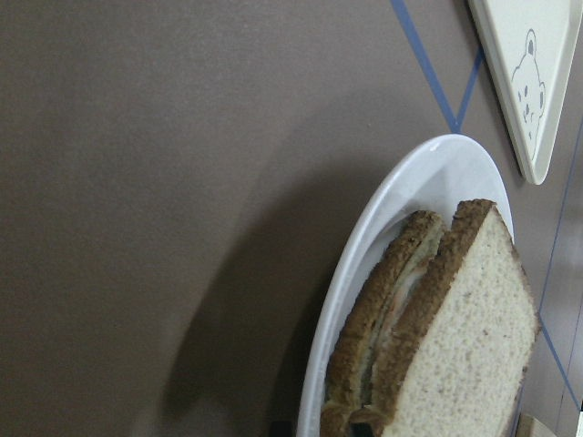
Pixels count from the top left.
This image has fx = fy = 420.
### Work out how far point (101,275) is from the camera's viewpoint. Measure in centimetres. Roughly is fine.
11

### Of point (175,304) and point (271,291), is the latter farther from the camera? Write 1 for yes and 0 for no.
1

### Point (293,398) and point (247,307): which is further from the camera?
point (293,398)

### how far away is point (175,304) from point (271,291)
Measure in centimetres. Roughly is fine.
4

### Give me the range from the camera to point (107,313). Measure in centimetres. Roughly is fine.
11

